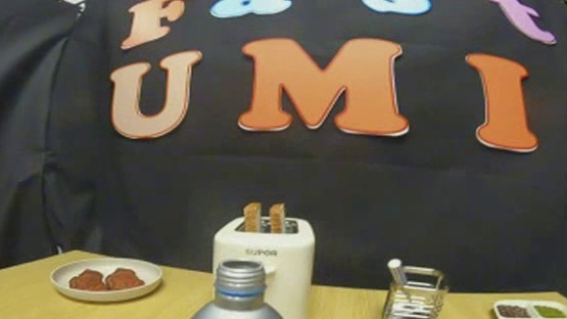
How much distance separates the camera from the spot at pixel x=200, y=6? Tell me briefly. -> It's roughly 0.817m from the lens.
Check if the spot at pixel x=482, y=189 is closer to camera than the spot at pixel x=244, y=44. -> yes
What's the z-distance of the spot at pixel x=350, y=38 from the camera? Tell me briefly. -> Looks like 0.736m.
I'm wondering how far the spot at pixel x=378, y=214 is from the spot at pixel x=244, y=44. Tell me briefly. -> Best guess: 0.552m.
